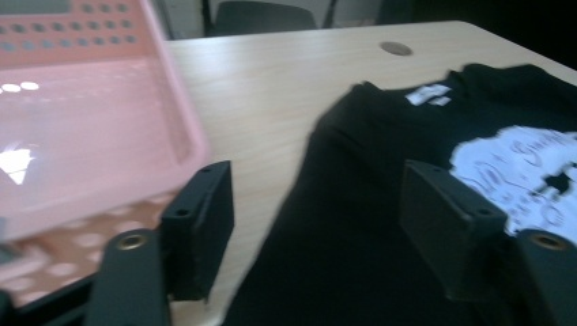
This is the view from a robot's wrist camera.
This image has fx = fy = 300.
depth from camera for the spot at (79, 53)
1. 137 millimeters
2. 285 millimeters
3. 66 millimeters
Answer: 2
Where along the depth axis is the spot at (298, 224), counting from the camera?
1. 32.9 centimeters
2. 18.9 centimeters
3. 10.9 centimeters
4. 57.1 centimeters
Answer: 2
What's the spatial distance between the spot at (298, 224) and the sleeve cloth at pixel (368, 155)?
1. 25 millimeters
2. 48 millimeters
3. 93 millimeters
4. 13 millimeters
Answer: 3
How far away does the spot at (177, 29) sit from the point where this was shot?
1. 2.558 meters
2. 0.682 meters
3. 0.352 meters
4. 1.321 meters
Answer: 4
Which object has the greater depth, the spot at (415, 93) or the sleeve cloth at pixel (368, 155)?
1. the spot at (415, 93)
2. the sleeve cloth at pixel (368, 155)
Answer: 1
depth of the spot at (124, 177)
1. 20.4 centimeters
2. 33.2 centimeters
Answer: 1
